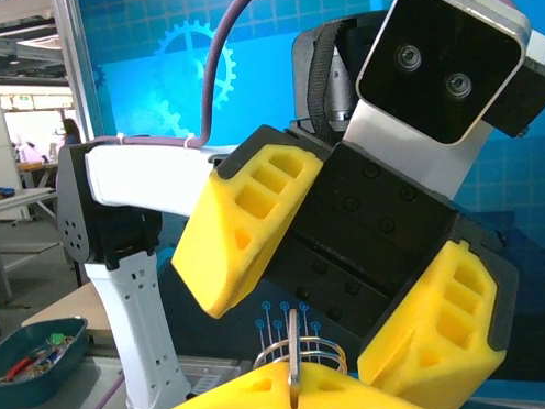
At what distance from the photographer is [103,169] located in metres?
0.40

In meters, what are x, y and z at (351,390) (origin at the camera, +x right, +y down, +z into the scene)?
(0.014, 0.033, 0.074)

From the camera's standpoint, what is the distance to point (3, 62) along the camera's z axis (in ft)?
15.25

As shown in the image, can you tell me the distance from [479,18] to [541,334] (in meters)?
0.73

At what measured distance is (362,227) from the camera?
6.59 inches

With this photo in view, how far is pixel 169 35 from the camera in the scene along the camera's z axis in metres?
0.75

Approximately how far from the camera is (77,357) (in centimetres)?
88.4

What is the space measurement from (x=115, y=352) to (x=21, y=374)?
0.18 metres

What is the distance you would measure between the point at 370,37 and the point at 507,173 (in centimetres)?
52.5

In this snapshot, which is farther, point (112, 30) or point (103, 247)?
point (112, 30)

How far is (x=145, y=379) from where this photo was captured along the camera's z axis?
480 millimetres

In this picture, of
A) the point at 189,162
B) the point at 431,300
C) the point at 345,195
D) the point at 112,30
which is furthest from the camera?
the point at 112,30

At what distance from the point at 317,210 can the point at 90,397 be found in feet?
2.62

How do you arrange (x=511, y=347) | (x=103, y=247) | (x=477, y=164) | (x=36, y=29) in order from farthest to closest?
(x=36, y=29)
(x=511, y=347)
(x=477, y=164)
(x=103, y=247)

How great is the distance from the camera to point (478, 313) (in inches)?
4.67

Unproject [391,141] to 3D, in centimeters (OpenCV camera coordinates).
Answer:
(4.5, -2.4, 16.3)

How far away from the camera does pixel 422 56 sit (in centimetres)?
13.8

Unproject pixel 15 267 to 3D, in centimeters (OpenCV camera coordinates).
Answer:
(-224.9, 55.7, 381.1)

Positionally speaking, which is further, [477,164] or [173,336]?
[173,336]

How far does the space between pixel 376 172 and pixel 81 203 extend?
0.34 metres

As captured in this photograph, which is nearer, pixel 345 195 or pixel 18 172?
pixel 345 195

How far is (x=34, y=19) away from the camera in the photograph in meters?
4.26
